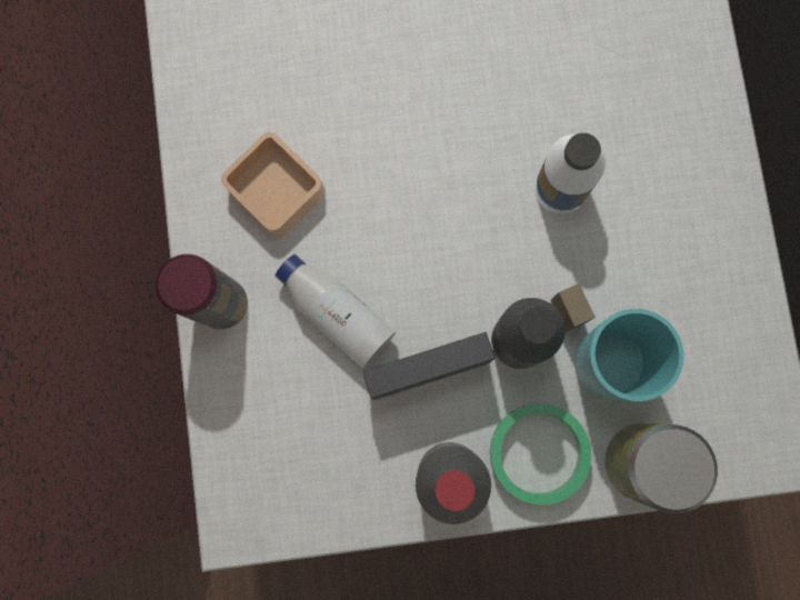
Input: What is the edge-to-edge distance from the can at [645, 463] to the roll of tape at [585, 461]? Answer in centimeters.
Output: About 1.6 cm
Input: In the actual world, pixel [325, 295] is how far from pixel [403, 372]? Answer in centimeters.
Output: About 11.0 cm
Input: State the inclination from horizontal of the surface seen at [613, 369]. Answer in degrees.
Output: About 0°
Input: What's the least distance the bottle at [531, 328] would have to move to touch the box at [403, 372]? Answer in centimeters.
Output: About 0.7 cm
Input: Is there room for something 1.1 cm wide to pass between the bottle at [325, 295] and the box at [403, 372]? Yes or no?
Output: No
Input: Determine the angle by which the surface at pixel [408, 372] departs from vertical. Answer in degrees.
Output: About 90°
